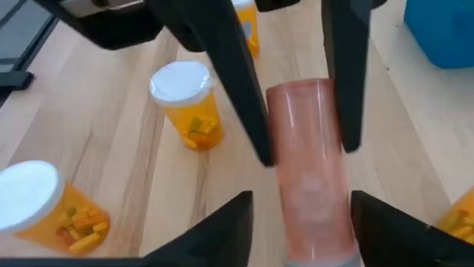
Would sliding the slim pink bottle at (321,260) leftward in the image start closing the horizontal gap to the white cap at (30,180)?
Answer: yes
Turn the picture a quarter turn counterclockwise: would the slim pink bottle at (321,260) be above or below the white cap at (30,180)?
Answer: above
To focus on the slim pink bottle at (321,260) instead of the white cap at (30,180), should a photographer set the lens nearer or farther?
Answer: nearer
